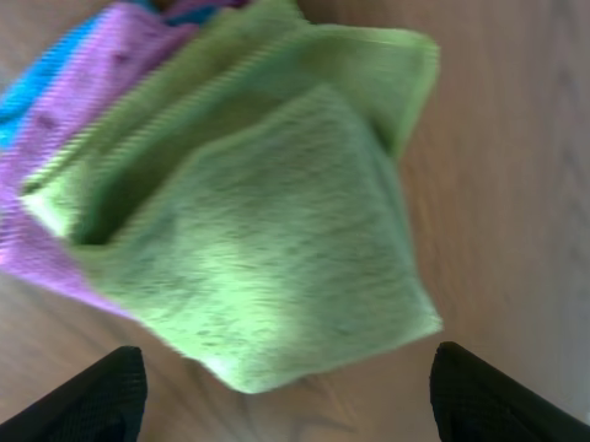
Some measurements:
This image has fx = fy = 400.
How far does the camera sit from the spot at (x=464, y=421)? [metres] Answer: approx. 0.068 metres
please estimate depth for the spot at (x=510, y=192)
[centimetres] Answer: approx. 48.0 centimetres
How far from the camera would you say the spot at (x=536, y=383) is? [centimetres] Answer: approx. 74.9 centimetres
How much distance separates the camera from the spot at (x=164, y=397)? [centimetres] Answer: approx. 30.7 centimetres
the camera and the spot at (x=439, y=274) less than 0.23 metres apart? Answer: nope
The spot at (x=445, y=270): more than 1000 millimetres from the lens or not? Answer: nope
